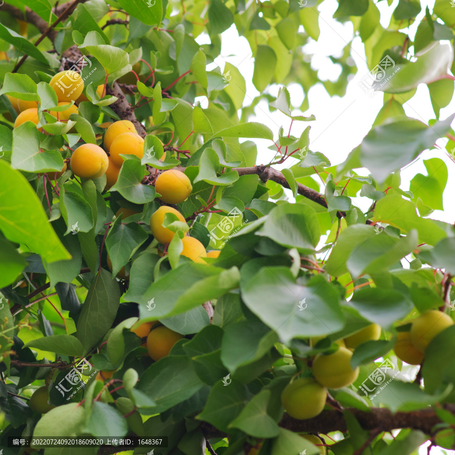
**Question:** Camera-to-green leaf seen at (289,303) range? Use centimetres. Tell me briefly.
**Answer:** Around 51.0 cm.

**Question:** How far is it from the ripe apricot seen at (304,398) over to the spot at (35,129)? Use centimetres. Tell me briefly.
**Answer:** About 39.8 cm apart.

**Question:** distance camera the yellow apricot seen at (334,369)
Use centimetres. Tell me briefly.
**Answer:** Around 54.4 cm.

**Question:** Tell me the distance from the viewpoint to the ripe apricot seen at (304,398). Use centimetres. Tell me briefly.
**Answer:** Roughly 54.7 cm from the viewpoint.

